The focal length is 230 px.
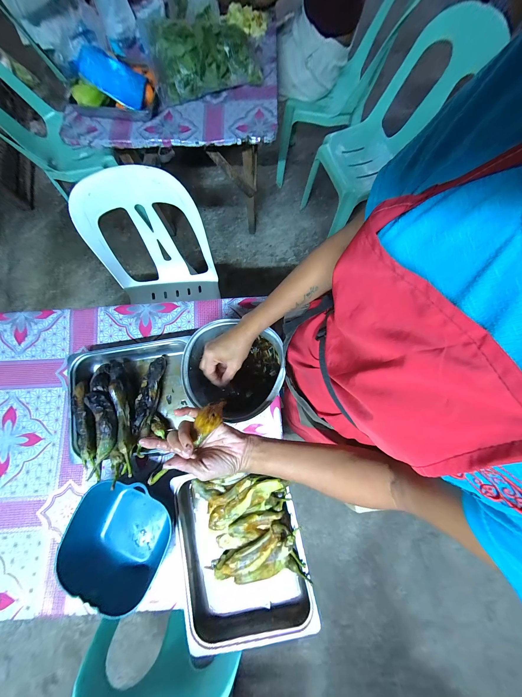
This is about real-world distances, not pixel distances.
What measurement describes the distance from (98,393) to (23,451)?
279mm

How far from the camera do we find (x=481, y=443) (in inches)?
5.22

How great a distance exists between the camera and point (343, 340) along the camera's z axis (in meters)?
0.259

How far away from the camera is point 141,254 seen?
149.7 cm

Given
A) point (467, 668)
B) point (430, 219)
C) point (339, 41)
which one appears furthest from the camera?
point (467, 668)

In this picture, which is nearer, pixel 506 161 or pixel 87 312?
pixel 506 161

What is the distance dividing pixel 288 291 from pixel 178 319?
36.7 centimetres

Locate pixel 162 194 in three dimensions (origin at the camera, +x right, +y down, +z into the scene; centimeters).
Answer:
(-30.5, -47.8, 71.1)

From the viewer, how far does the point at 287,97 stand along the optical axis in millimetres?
1127

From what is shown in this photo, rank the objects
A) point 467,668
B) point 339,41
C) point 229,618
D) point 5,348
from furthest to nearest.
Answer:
point 467,668 → point 339,41 → point 5,348 → point 229,618

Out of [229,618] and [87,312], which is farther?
[87,312]

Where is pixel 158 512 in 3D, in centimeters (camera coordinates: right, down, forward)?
(-24.3, 38.5, 54.0)

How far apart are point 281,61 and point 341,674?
2.914 meters

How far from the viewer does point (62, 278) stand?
4.730 ft

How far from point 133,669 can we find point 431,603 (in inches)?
56.98

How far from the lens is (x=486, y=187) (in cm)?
14.5

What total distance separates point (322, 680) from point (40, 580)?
1.429 m

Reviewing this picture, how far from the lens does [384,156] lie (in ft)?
3.555

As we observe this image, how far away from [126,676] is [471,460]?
180.3 centimetres

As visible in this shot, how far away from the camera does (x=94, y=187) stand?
2.145ft

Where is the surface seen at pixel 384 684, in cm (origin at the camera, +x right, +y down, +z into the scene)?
(56.1, 152.6, 104.2)

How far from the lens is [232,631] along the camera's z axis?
1.489 feet
